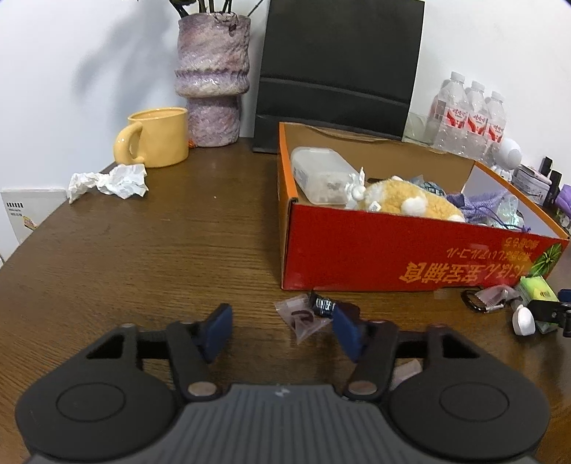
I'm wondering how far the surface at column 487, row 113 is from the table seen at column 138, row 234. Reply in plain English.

roughly 69.3cm

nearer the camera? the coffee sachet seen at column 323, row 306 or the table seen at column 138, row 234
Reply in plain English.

Should be the coffee sachet.

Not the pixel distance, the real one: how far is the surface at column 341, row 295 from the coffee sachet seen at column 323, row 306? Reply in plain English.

Somewhere around 2.6cm.

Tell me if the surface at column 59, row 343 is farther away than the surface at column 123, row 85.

No

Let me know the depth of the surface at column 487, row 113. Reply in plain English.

Around 45.2cm.

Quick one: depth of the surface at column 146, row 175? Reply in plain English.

Roughly 32.4cm.

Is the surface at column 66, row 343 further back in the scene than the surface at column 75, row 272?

No

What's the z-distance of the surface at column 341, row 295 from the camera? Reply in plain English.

Looks like 19.6cm.

